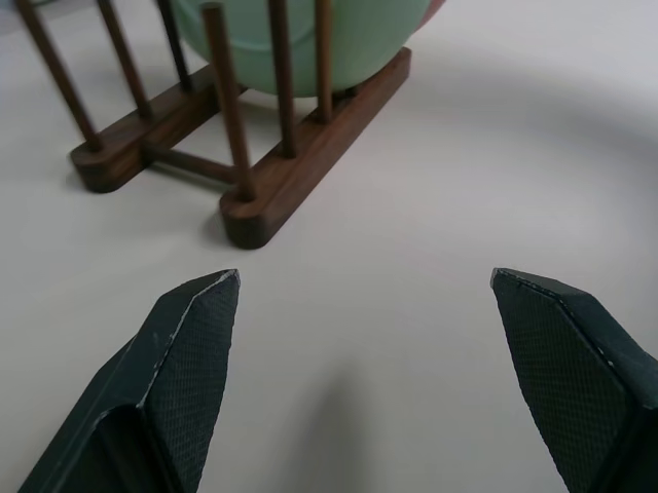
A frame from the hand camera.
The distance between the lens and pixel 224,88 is 14.8 centimetres.
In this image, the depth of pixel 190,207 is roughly 20.4 centimetres.
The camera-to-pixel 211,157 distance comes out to 23.4 centimetres.
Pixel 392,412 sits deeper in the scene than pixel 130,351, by 6.4 centimetres.
